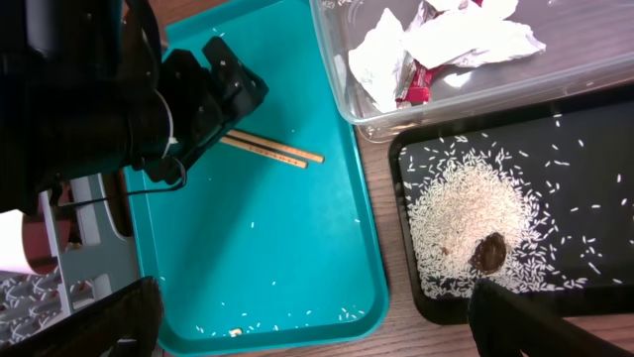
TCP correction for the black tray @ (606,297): 26.8cm to the right; 15.2cm down
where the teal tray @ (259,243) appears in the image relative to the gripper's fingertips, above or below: above
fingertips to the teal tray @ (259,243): 30.2cm
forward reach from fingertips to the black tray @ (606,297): 15.1cm
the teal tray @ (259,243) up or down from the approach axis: down
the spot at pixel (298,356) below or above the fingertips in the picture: below
